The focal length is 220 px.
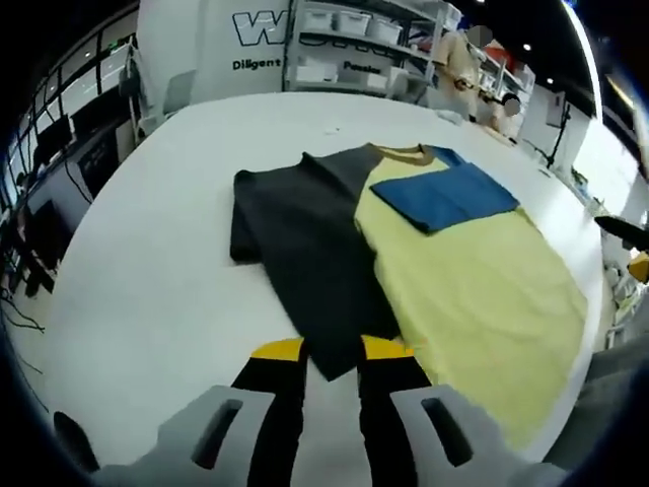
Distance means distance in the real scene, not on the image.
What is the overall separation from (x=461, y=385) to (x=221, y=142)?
45.1 centimetres

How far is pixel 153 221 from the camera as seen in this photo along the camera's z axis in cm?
17.8

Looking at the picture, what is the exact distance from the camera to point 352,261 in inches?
6.43

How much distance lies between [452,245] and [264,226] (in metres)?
0.18

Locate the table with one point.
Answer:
(141, 274)

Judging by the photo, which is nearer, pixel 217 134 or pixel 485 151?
pixel 217 134

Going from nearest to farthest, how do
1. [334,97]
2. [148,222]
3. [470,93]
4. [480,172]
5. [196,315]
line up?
1. [196,315]
2. [148,222]
3. [480,172]
4. [334,97]
5. [470,93]

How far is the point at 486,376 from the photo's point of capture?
0.339 feet

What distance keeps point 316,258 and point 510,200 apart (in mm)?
369

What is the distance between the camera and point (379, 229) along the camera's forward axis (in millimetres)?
188

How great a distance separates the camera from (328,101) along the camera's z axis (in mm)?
618

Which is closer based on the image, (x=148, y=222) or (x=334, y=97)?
(x=148, y=222)

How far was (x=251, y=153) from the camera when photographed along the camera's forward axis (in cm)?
28.7

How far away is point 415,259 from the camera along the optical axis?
6.84 inches

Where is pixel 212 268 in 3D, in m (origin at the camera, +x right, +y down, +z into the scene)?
(-0.092, 0.020, 0.152)

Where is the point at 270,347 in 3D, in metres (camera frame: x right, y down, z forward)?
(-0.029, 0.051, 0.095)

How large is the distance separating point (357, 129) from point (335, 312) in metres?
0.40

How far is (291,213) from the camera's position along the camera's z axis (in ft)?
0.63
